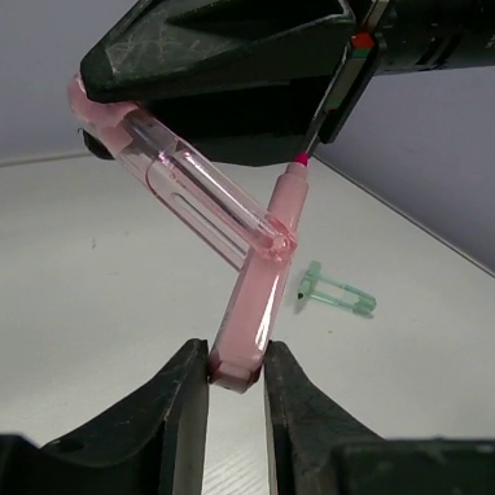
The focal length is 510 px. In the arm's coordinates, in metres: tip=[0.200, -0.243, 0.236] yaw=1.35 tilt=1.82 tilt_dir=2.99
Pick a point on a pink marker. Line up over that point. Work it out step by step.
Pink marker: pixel (236, 358)
Spot straight below the gripper: (236, 350)
Gap right in the image ≈ -0.002 m
Gap up in the image ≈ -0.018 m
Image right, in the arm's axes = (cos(yaw), sin(yaw)) = (cos(1.35), sin(1.35)) = (0.219, 0.976)
Image up, in the arm's axes = (-sin(yaw), cos(yaw)) = (-0.976, 0.219)
Move = gap right × image right + gap up × image up = -0.002 × (0.219, 0.976) + (-0.018) × (-0.976, 0.219) = (0.017, -0.006) m
New position = tip + move = (0.200, -0.243) + (0.017, -0.006) = (0.217, -0.249) m
Length of the move = √(0.017² + (-0.006)²) = 0.018 m
Lined up before moving (within 0.02 m)? 0.018 < 0.02, so yes
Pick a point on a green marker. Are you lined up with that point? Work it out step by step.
Green marker: pixel (358, 301)
Spot straight below the gripper: (236, 350)
Gap right in the image ≈ 0.167 m
Gap up in the image ≈ 0.339 m
Image right, in the arm's axes = (cos(yaw), sin(yaw)) = (cos(1.35), sin(1.35)) = (0.219, 0.976)
Image up, in the arm's axes = (-sin(yaw), cos(yaw)) = (-0.976, 0.219)
Move = gap right × image right + gap up × image up = 0.167 × (0.219, 0.976) + 0.339 × (-0.976, 0.219) = (-0.294, 0.237) m
New position = tip + move = (0.200, -0.243) + (-0.294, 0.237) = (-0.094, -0.006) m
Length of the move = √((-0.294)² + 0.237²) = 0.378 m
Lined up (within 0.02 m)? 0.378 ≥ 0.02, so no
